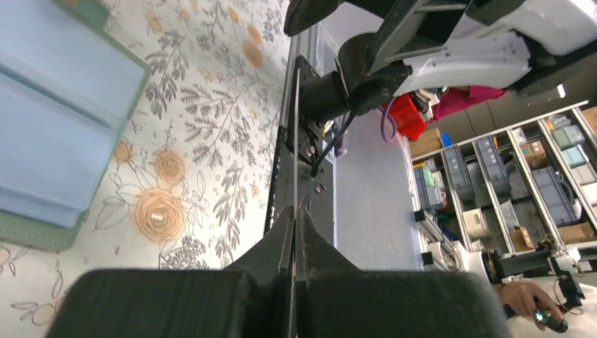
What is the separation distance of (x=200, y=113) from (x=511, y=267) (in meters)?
0.979

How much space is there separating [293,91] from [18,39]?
31.3 centimetres

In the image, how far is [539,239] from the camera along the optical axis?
128.86 inches

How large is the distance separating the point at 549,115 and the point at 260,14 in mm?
4266

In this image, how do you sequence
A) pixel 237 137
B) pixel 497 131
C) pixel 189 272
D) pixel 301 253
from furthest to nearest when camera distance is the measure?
pixel 497 131
pixel 237 137
pixel 301 253
pixel 189 272

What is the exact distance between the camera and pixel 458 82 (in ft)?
1.363

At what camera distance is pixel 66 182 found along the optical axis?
172 millimetres

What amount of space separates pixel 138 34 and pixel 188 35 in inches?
2.38

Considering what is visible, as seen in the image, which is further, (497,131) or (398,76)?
(497,131)

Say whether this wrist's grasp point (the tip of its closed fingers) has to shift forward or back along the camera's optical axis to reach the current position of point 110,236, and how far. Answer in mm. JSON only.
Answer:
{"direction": "forward", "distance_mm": 42}

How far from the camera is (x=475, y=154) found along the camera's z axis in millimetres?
3960

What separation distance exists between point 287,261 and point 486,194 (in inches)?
170.47

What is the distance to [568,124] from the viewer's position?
132.08 inches

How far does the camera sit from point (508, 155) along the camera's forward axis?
3757 mm

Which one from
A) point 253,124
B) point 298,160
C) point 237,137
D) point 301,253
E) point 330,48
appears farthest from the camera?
point 330,48

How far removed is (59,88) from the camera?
18.4cm

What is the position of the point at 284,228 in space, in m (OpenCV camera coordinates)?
(-0.006, 0.020, 0.108)

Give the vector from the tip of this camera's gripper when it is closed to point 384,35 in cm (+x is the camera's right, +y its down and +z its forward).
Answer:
(3.7, -7.5, -2.4)

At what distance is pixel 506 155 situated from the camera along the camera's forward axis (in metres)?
3.767

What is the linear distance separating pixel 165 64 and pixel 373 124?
546 mm

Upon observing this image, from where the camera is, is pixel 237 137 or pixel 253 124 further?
pixel 253 124

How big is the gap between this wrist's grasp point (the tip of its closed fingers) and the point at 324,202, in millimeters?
271

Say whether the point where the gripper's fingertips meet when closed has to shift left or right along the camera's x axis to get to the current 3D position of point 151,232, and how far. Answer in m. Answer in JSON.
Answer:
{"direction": "left", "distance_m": 0.104}

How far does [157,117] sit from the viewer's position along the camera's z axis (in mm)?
249

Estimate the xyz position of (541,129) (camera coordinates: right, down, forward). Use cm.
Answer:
(283.1, -49.6, 351.6)

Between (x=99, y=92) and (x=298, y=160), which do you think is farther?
(x=298, y=160)

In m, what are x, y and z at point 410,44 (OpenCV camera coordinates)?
(0.058, -0.067, 0.159)
